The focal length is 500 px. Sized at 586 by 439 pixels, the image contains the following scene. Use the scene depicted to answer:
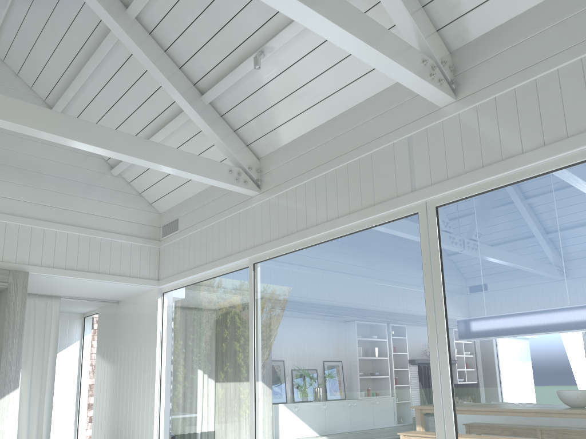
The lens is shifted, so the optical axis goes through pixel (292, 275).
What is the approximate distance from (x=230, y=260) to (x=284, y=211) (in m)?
0.98

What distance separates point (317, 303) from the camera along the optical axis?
453cm

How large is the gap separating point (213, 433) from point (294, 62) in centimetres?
392

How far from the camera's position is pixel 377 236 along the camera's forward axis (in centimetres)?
410

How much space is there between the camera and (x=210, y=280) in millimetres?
6044

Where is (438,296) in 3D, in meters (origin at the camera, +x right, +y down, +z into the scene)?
(1.04, 0.15, 3.59)

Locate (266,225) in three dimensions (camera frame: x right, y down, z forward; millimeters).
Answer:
(-269, -509, 5202)

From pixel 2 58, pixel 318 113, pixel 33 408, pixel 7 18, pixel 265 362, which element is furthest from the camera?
pixel 33 408

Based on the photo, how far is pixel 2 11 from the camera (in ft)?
17.5

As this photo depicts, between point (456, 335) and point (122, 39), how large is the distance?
12.9ft

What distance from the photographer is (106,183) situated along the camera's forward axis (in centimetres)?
666

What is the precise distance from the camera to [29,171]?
604cm

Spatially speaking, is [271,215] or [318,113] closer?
[318,113]

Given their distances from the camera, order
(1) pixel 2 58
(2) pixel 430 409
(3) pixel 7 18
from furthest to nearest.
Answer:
(1) pixel 2 58 → (3) pixel 7 18 → (2) pixel 430 409

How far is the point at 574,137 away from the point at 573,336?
1.18 metres

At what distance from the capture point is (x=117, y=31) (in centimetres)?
462

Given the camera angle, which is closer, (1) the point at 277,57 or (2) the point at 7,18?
(1) the point at 277,57

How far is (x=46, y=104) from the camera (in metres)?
6.31

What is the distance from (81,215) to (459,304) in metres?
4.88

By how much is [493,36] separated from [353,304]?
2214 mm

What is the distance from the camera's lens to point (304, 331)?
15.2 ft

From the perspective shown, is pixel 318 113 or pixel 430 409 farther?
pixel 318 113

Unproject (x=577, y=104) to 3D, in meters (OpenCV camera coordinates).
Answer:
(1.70, -1.02, 3.01)
